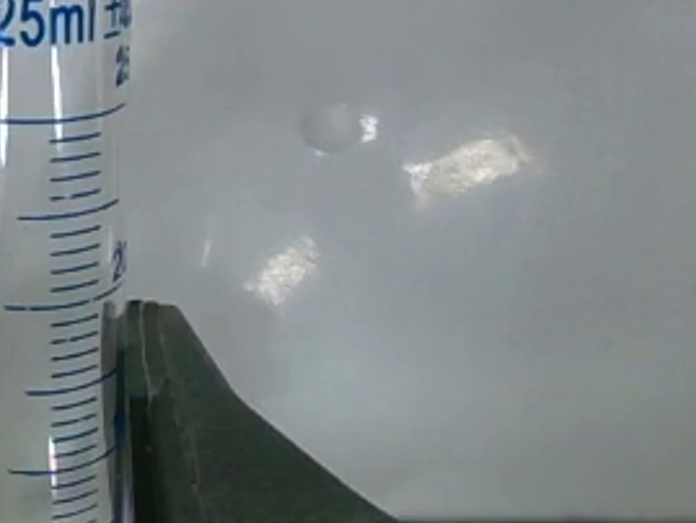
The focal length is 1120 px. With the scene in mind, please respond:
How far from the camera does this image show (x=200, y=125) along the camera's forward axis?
0.18 metres

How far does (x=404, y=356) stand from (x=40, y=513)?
8.9 cm

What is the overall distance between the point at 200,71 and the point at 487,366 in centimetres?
7.0

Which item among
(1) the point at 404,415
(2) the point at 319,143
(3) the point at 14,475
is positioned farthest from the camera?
(1) the point at 404,415

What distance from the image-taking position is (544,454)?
0.675 ft

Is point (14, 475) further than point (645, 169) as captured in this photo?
No

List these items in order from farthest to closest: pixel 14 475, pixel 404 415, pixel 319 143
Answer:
1. pixel 404 415
2. pixel 319 143
3. pixel 14 475

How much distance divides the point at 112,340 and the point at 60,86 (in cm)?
3.0

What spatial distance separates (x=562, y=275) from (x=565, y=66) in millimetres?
35

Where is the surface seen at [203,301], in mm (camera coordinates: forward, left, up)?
(192, 25, -7)

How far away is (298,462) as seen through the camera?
94 millimetres

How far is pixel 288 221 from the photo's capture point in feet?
0.61

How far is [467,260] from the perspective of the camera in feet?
0.62

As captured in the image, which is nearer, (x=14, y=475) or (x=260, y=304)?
(x=14, y=475)

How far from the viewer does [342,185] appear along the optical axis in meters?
0.18

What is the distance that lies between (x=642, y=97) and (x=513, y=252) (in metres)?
0.03

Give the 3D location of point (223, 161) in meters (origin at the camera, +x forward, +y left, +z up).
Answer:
(0.181, 0.020, 0.016)

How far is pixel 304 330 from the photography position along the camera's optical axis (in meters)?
0.20

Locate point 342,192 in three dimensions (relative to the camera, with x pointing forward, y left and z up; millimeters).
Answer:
(184, 2, 11)

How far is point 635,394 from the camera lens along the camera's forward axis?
0.20 meters

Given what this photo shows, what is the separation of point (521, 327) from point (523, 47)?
0.05m

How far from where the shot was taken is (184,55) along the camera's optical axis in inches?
6.82
